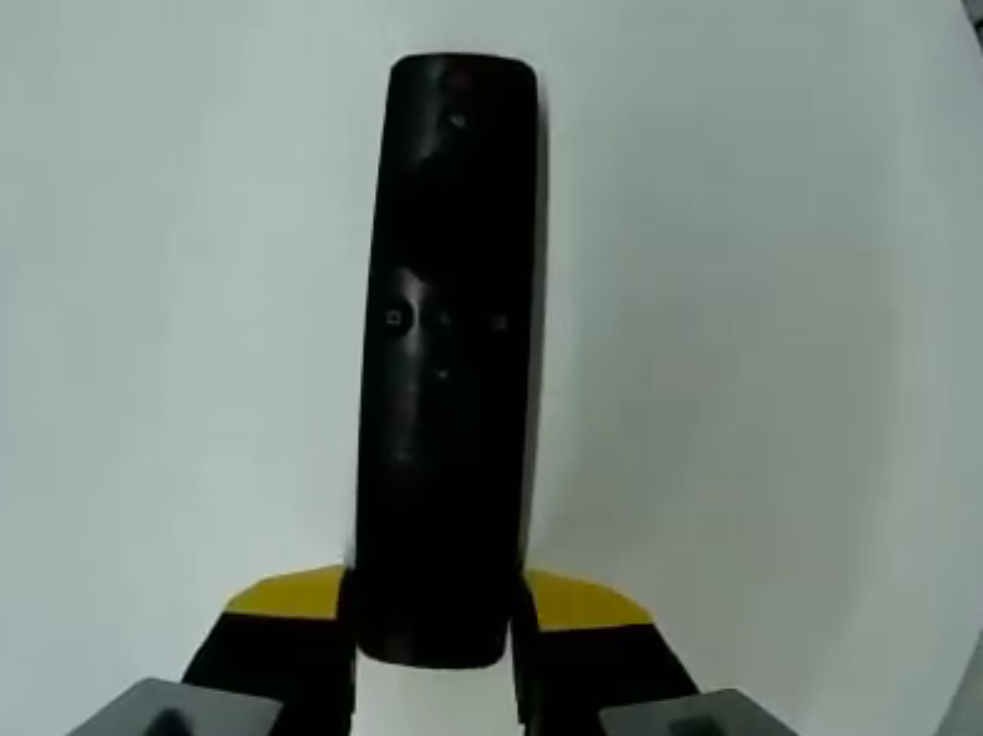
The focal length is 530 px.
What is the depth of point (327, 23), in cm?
13.6
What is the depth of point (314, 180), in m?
0.132
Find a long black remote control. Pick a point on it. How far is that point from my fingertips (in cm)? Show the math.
Where the fingertips would meet: pixel (437, 512), depth ≈ 12.4 cm
Long black remote control: pixel (444, 433), depth ≈ 10.8 cm
Forward = object depth - fingertip depth = 10.8 - 12.4 = -1.6 cm
Right of the fingertips ≈ 0.2 cm
Down from the fingertips ≈ -2.5 cm
Straight-line distance = sqrt(forward^2 + right^2 + down^2) = sqrt((-1.6)^2 + 0.2^2 + (-2.5)^2) = 3.0 cm
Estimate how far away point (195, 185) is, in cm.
13.3
